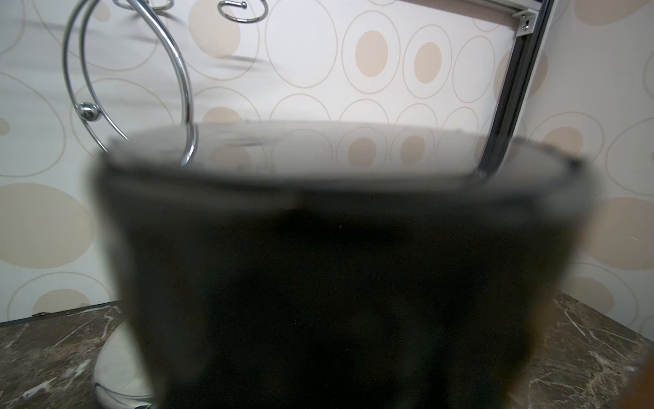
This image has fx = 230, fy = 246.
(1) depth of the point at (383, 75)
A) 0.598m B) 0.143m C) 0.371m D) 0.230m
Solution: C
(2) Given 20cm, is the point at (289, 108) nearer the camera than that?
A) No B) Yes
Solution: A
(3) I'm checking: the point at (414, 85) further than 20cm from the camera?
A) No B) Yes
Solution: B
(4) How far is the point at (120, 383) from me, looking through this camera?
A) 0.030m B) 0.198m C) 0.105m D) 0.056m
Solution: B
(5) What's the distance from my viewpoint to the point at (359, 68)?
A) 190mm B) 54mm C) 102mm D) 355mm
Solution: D
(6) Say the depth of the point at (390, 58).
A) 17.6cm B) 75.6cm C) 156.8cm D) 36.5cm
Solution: D
